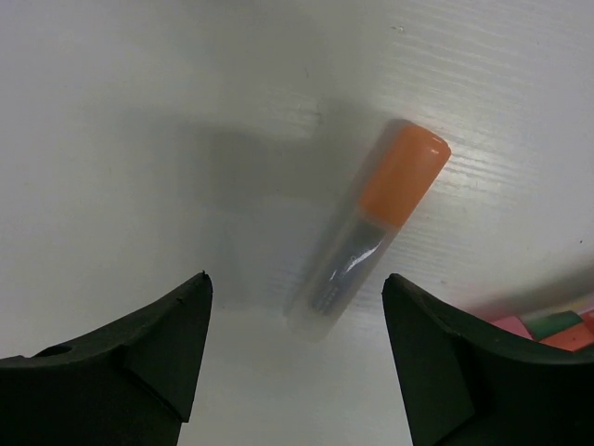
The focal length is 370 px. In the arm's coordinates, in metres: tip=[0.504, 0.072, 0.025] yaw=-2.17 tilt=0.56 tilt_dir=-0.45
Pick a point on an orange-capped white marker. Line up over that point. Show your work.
Orange-capped white marker: at (418, 157)
Where the gripper would land: (304, 247)
Offset right in the image ~ 0.049 m
Offset up in the image ~ 0.047 m
Image right, in the arm's axes = (cos(yaw), sin(yaw)) = (cos(-2.17), sin(-2.17)) = (-0.564, -0.826)
Image up, in the arm's axes = (-sin(yaw), cos(yaw)) = (0.826, -0.564)
Move = offset right * image right + offset up * image up = 0.049 * (-0.564, -0.826) + 0.047 * (0.826, -0.564) = (0.011, -0.067) m
New position = tip + move = (0.504, 0.072) + (0.011, -0.067) = (0.515, 0.005) m
Distance to move = sqrt(0.011**2 + (-0.067)**2) = 0.068 m
Lined up already (within 0.02 m)? 0.068 >= 0.02, so no
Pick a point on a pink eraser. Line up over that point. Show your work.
Pink eraser: at (514, 321)
Where the gripper would land: (304, 247)
Offset right in the image ~ 0.103 m
Offset up in the image ~ -0.032 m
Image right, in the arm's axes = (cos(yaw), sin(yaw)) = (cos(-2.17), sin(-2.17)) = (-0.564, -0.826)
Image up, in the arm's axes = (-sin(yaw), cos(yaw)) = (0.826, -0.564)
Move = offset right * image right + offset up * image up = 0.103 * (-0.564, -0.826) + (-0.032) * (0.826, -0.564) = (-0.085, -0.067) m
New position = tip + move = (0.504, 0.072) + (-0.085, -0.067) = (0.419, 0.005) m
Distance to move = sqrt((-0.085)**2 + (-0.067)**2) = 0.108 m
Lined up already (within 0.02 m)? 0.108 >= 0.02, so no
